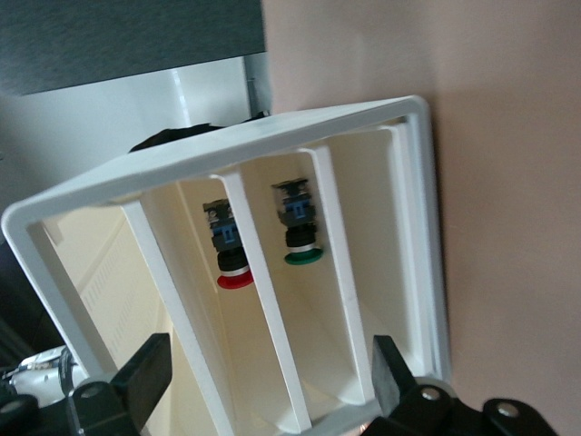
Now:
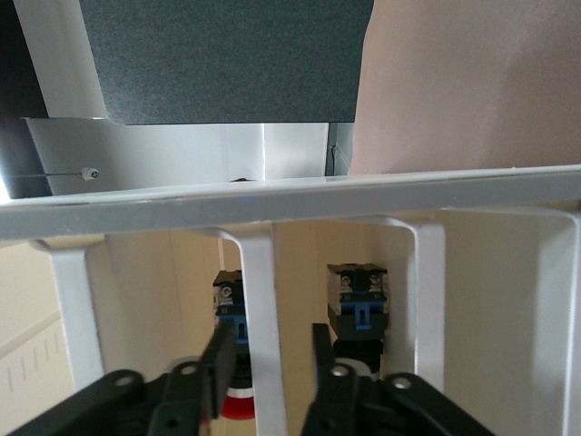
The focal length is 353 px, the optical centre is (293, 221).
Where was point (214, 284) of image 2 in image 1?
[205, 211]
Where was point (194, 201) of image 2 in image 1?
[195, 160]
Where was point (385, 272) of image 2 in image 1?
[306, 181]
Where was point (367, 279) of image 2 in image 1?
[296, 187]
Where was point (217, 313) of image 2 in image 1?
[211, 227]
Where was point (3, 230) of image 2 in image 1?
[94, 197]
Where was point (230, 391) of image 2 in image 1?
[227, 273]
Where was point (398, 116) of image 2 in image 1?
[302, 61]
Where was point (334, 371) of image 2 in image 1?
on the gripper
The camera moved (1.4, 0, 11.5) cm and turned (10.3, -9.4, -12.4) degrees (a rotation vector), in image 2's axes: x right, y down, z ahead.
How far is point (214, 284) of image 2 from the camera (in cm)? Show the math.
Match in image 1: (205, 211)
Lens distortion: small
Corrected for the turn = (205, 211) rotated by (-10.3, 9.4, 12.4) degrees = (261, 262)
Disparity in x = 261 - 214 = 47 px
Pixels from centre = 261 - 293 = -32 px
Depth = (focal length * move right - pixels from centre * move ahead) / disparity = (353 * 1.4 - (-32) * 11.5) / 47 = (494.2 - (-368)) / 47 = 862.2 / 47 = 18.3 cm
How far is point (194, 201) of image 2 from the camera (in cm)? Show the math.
Match in image 1: (195, 160)
Lens distortion: small
Corrected for the turn = (195, 160) rotated by (-10.3, 9.4, 12.4) degrees = (264, 212)
Disparity in x = 264 - 194 = 70 px
Pixels from centre = 264 - 293 = -29 px
Depth = (focal length * move right - pixels from centre * move ahead) / disparity = (353 * 1.4 - (-29) * 11.5) / 70 = (494.2 - (-333.5)) / 70 = 827.7 / 70 = 11.8 cm
